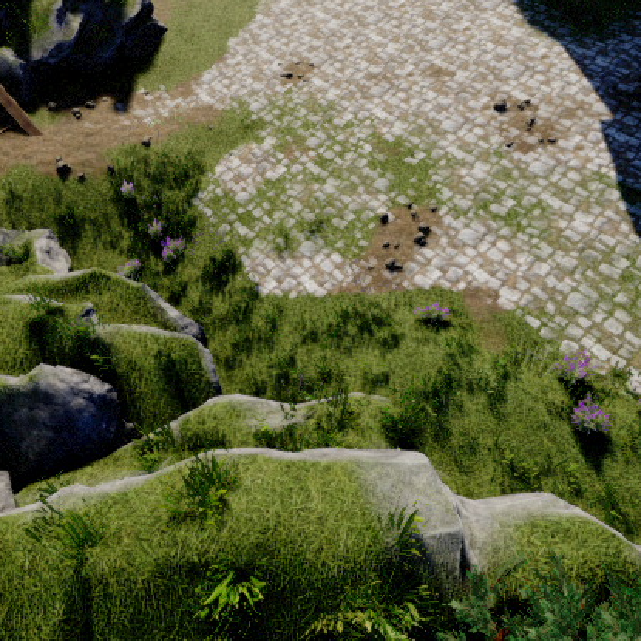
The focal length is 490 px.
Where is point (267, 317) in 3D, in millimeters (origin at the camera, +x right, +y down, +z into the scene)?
(-1283, -112, 11797)

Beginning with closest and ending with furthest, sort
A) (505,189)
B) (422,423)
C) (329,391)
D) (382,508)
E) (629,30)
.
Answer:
(382,508), (422,423), (329,391), (505,189), (629,30)

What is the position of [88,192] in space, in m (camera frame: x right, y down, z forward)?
(-6.72, -3.73, 13.65)

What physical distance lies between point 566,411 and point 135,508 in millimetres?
7517

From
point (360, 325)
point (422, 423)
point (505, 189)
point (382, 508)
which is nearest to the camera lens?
point (382, 508)

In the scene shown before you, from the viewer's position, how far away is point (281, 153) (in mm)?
14350

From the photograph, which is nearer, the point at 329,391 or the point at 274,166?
the point at 329,391

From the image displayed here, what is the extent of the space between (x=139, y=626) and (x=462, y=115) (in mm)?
13822

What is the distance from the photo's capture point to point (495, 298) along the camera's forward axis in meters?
11.1

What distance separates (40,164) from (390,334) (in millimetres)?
11102

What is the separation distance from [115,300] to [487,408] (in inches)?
314

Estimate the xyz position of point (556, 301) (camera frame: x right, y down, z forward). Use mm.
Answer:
(5014, -445, 10903)

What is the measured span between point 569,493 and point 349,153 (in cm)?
980

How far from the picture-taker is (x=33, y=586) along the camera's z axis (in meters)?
5.96

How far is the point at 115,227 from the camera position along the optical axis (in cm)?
1337

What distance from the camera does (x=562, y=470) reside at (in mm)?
8938

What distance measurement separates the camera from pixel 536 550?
273 inches

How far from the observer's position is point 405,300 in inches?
449

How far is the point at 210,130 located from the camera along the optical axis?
15.4 metres

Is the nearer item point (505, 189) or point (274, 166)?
point (505, 189)

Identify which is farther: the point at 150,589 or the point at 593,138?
the point at 593,138

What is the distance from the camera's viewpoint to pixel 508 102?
45.6 feet

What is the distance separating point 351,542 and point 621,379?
668 cm
